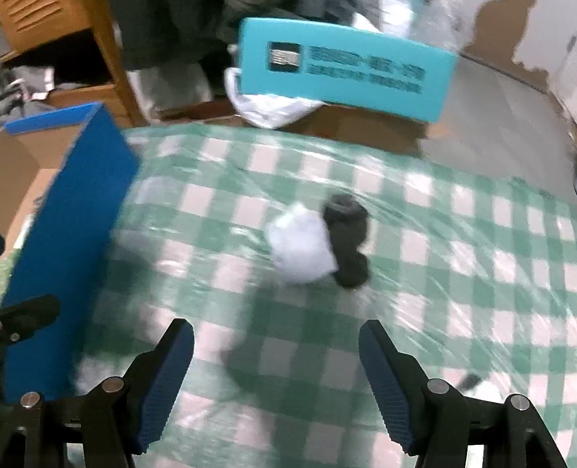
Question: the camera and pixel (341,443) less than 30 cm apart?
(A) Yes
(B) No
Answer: A

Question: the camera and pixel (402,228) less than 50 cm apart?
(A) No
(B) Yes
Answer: B

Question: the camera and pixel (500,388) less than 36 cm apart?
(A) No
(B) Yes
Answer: B

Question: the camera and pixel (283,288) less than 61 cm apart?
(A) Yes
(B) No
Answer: A

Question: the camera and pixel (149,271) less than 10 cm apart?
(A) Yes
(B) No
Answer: B

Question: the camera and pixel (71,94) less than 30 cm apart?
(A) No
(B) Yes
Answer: A

